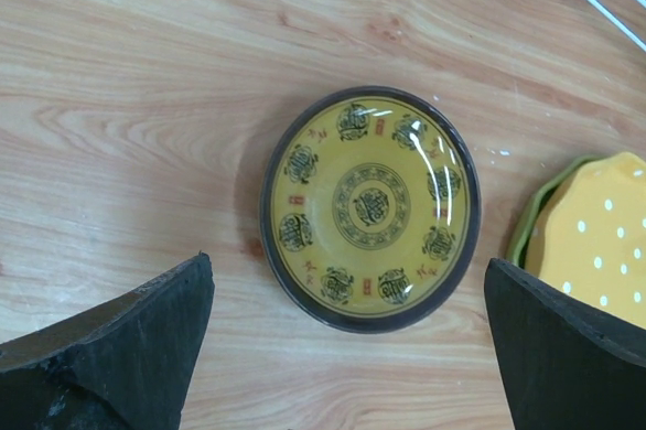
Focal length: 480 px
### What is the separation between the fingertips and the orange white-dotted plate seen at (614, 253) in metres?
From the end effector fingertips to the orange white-dotted plate seen at (614, 253) it is 0.295m.

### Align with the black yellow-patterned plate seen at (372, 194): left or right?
With respect to the fingers, the black yellow-patterned plate seen at (372, 194) is located on the right.

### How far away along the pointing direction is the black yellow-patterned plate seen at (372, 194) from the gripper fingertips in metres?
Counting only the direction the gripper points, the black yellow-patterned plate seen at (372, 194) is ahead of the jaw tips by 0.120m.

